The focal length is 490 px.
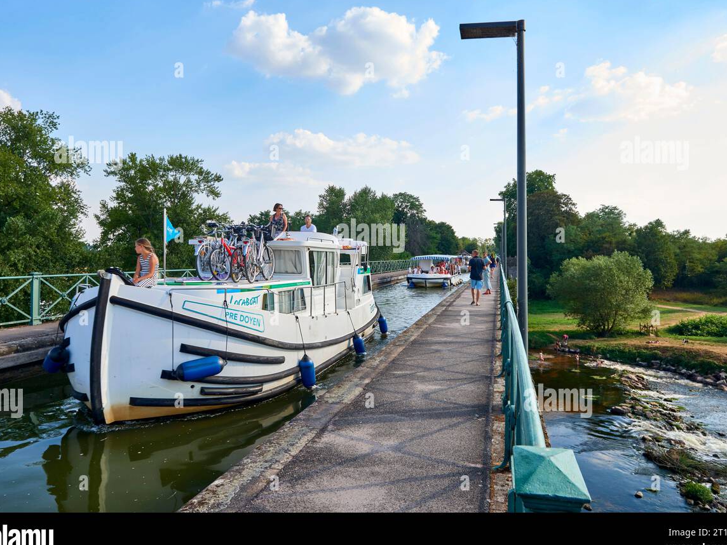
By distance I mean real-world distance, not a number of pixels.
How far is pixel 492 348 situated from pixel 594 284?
49.3 feet

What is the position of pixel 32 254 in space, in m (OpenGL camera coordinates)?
(-14.79, 0.81, -22.00)

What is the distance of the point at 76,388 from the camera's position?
8.17m

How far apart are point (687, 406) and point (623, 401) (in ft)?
6.50

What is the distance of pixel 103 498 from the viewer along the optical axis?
5744mm

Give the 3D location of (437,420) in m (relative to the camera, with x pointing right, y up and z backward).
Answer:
(0.91, -1.82, -6.04)

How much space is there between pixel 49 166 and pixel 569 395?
32.0 meters

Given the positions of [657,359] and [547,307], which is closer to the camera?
[657,359]

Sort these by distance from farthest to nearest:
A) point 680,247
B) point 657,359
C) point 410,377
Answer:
point 680,247
point 657,359
point 410,377

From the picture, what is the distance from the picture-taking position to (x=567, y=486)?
5.26ft

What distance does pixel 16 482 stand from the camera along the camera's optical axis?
608cm

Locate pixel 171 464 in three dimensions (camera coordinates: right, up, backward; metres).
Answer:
(-2.58, -2.59, -6.65)

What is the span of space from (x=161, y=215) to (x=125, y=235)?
335 centimetres

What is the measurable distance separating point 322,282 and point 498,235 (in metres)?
66.5

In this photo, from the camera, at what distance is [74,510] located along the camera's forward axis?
549 centimetres

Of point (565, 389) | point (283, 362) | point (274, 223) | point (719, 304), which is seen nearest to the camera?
point (283, 362)

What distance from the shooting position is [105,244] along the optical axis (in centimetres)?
3367

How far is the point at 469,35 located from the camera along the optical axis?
796 cm

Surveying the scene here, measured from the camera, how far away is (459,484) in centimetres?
429

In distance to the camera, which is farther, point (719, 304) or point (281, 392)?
point (719, 304)

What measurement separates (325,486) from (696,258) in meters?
46.4

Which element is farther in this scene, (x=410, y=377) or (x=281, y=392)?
(x=281, y=392)
